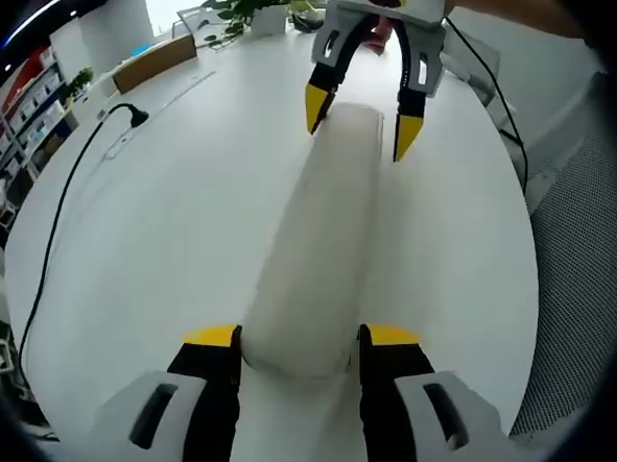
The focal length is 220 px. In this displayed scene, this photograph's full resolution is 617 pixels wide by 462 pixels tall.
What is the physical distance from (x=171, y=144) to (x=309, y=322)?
0.867 feet

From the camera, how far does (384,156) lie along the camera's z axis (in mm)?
195

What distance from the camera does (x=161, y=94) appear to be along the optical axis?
335 millimetres

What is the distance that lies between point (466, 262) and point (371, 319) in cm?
9.1

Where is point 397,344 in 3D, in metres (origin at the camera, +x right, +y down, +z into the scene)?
(0.039, 0.050, 0.082)

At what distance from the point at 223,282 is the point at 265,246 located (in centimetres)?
3.9

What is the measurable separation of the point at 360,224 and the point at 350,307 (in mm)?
42

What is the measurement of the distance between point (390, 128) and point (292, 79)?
7.47 inches

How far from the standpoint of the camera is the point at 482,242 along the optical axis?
5.79 inches

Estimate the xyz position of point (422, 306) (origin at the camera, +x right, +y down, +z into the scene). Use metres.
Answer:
(0.075, 0.050, 0.127)

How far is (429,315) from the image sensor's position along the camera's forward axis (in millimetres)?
123

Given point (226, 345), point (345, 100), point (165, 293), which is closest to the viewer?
point (226, 345)

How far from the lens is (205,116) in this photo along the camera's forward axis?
250 millimetres

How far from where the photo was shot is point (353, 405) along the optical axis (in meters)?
0.099

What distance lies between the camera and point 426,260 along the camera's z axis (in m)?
0.143

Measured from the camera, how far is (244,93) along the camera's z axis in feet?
0.908

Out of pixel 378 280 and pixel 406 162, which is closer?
pixel 378 280

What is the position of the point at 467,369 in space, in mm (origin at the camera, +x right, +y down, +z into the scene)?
(110, 98, 100)

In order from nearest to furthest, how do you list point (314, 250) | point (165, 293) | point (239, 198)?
point (314, 250) < point (165, 293) < point (239, 198)

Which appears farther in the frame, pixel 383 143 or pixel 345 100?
pixel 345 100

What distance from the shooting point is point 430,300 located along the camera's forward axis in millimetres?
128

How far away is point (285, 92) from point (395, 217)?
239mm
